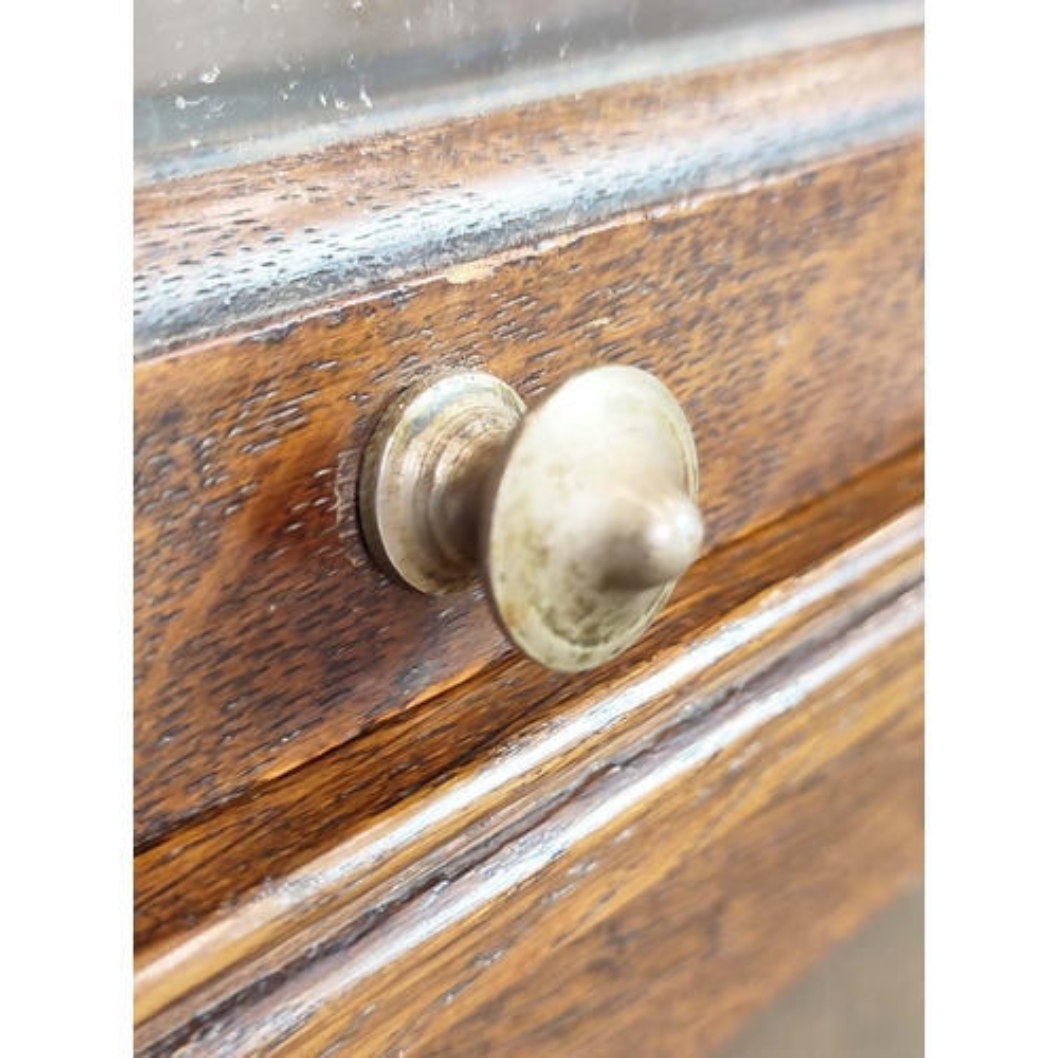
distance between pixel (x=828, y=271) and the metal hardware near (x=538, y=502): 55 millimetres
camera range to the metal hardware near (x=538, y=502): 123 millimetres
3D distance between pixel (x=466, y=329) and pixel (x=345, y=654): 23 millimetres
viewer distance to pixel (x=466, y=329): 135 millimetres
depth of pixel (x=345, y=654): 133 millimetres
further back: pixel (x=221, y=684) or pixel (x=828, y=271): Pixel (x=828, y=271)
